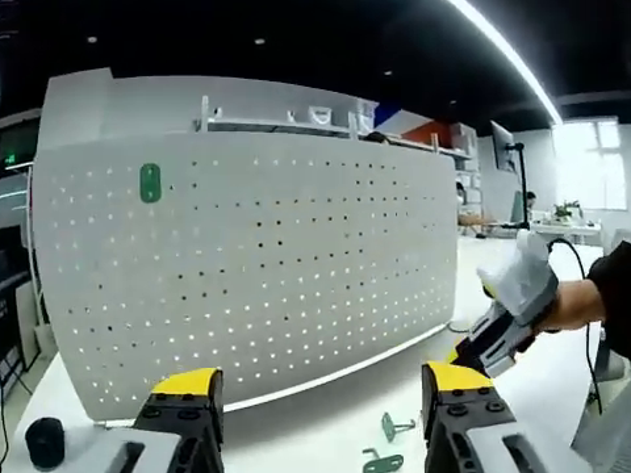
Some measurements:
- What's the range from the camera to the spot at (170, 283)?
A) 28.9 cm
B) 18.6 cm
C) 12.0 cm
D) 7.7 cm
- A)
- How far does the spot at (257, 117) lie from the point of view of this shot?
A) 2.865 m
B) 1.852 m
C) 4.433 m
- A)
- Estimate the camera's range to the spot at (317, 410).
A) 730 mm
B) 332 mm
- B)
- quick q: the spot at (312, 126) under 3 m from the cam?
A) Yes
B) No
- A)
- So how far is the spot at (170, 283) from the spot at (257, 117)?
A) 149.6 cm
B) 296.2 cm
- B)
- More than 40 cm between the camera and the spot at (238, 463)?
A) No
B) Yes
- A)
